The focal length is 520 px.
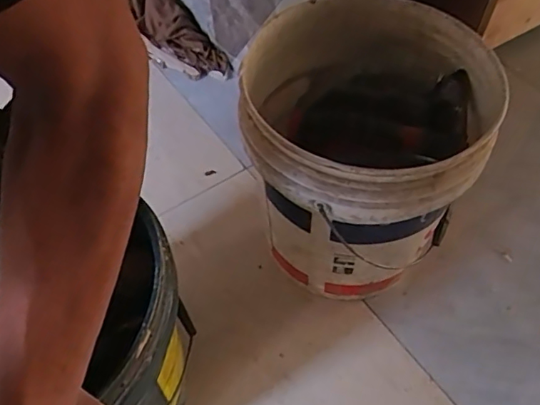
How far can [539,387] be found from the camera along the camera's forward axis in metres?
0.660

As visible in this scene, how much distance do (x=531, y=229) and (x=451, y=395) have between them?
0.303 meters

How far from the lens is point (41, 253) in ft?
0.841

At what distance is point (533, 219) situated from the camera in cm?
80.2

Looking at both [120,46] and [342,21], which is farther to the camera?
[342,21]

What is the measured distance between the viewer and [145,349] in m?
0.406

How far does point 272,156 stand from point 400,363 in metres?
0.359

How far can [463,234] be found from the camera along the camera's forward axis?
2.591 ft

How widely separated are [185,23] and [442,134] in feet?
2.119

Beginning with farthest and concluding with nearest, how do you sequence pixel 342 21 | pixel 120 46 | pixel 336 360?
pixel 336 360, pixel 342 21, pixel 120 46

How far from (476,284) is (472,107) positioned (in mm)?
284

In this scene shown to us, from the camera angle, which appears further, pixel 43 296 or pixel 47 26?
pixel 43 296

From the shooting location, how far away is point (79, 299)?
10.55 inches

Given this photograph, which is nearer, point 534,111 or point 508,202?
point 508,202

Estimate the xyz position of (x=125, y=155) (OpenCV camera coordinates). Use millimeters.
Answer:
(-71, -23, 260)

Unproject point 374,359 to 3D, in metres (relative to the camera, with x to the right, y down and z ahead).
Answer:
(0.144, 0.215, 0.696)

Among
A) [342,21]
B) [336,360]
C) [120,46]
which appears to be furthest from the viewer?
[336,360]

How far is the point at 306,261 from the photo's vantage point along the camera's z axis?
0.680 meters

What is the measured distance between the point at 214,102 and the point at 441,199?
22.47 inches

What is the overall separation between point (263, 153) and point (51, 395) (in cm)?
32.6

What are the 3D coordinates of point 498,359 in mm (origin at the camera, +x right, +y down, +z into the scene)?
(314, 216, 684)

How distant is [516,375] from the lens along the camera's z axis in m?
0.670

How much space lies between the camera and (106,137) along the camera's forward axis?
0.253 metres
